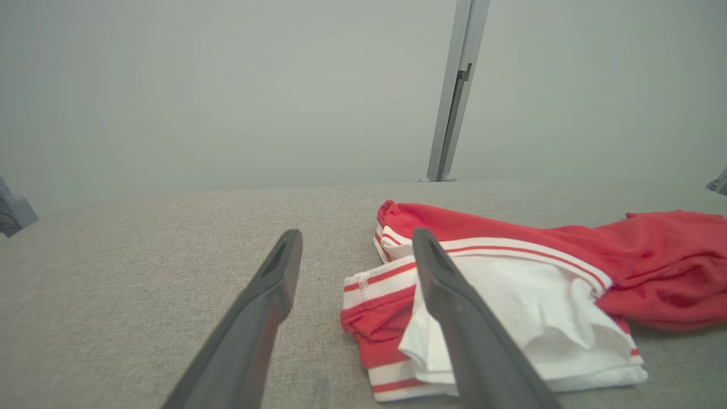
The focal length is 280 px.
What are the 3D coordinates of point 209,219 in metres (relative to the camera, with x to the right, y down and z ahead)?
(-0.167, 0.001, 0.302)

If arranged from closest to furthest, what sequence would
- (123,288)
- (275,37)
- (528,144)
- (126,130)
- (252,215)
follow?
(123,288) → (252,215) → (275,37) → (126,130) → (528,144)

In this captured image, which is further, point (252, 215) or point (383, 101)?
point (383, 101)

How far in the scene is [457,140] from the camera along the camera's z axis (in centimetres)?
68.8

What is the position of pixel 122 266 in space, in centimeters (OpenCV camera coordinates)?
(-20.6, 4.1, 23.3)

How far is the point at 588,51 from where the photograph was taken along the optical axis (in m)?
0.603

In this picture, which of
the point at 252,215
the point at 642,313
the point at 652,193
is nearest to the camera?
the point at 642,313

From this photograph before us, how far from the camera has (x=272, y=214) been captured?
1.024 feet

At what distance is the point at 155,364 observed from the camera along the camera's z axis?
162 millimetres

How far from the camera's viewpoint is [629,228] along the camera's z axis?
0.193 m

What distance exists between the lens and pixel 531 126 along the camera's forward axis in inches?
27.06

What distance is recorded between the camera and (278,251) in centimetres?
9.1

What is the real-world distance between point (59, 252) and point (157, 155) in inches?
16.37

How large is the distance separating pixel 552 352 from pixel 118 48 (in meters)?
0.745

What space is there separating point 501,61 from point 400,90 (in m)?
0.234

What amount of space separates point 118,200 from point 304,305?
31.8 centimetres

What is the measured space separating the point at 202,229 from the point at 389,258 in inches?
7.70

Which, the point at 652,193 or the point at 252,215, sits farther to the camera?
the point at 652,193

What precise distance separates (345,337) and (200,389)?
0.135m

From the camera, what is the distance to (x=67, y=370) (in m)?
0.156

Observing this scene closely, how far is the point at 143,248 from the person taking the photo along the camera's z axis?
255 mm

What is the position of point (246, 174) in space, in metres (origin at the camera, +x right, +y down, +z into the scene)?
(-0.272, -0.102, 0.649)

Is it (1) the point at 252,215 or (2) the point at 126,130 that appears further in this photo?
(2) the point at 126,130
